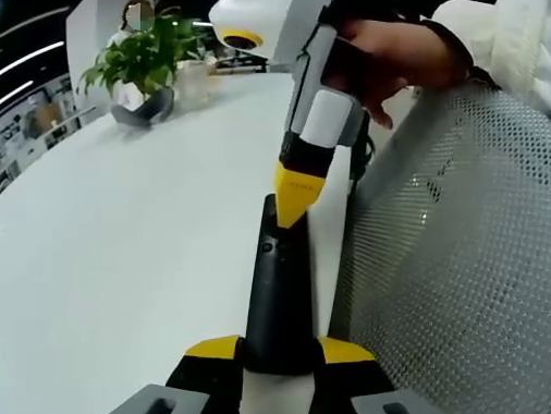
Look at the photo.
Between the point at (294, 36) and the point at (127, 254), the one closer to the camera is the point at (294, 36).
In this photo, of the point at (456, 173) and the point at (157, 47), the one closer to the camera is the point at (456, 173).
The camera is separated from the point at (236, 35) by 11.7 centimeters.
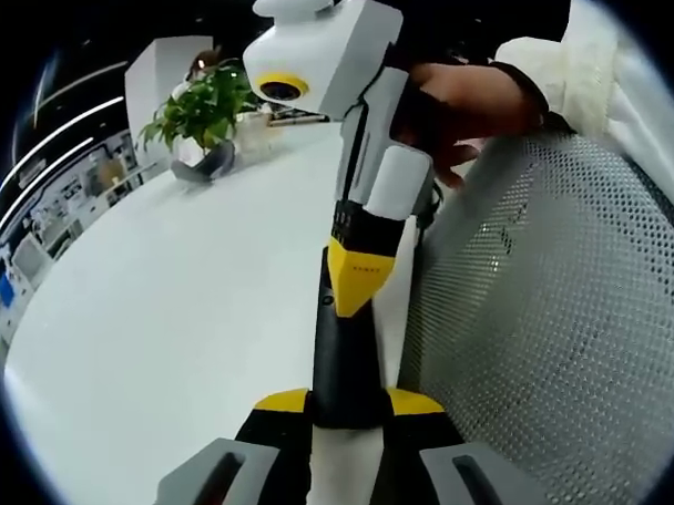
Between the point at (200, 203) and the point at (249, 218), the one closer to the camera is the point at (249, 218).
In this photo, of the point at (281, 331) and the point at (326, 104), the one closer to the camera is the point at (326, 104).
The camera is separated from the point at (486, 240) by 13.0 centimeters.
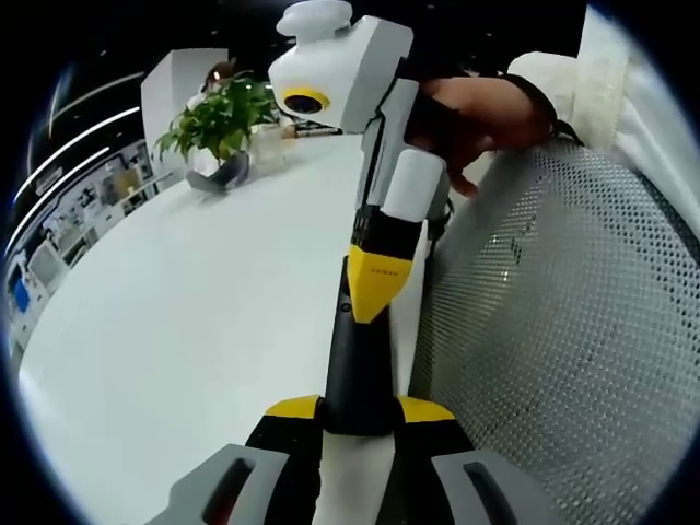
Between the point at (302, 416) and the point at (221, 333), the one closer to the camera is the point at (302, 416).
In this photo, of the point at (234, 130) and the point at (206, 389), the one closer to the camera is the point at (206, 389).
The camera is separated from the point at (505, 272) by 12.2 centimeters.
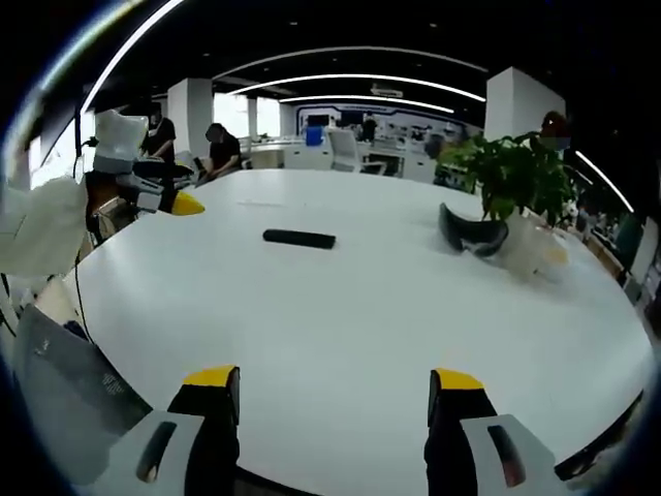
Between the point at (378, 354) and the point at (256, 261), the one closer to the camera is the point at (378, 354).
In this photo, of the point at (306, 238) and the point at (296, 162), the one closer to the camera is the point at (306, 238).
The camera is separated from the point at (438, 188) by 91.7 centimeters.
